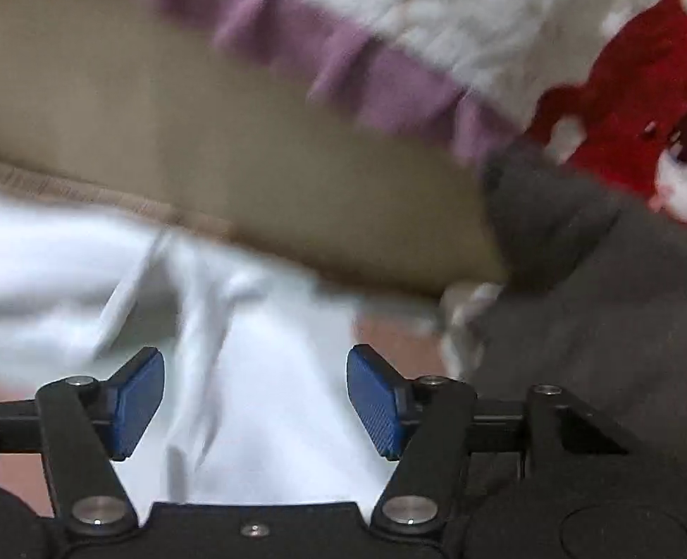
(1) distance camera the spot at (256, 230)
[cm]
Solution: 36.3
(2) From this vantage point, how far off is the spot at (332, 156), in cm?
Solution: 33.3
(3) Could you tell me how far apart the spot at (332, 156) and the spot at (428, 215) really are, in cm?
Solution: 7.8
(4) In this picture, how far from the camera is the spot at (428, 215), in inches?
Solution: 14.1
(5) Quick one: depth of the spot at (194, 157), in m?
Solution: 0.331
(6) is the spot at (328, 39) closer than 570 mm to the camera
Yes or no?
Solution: yes
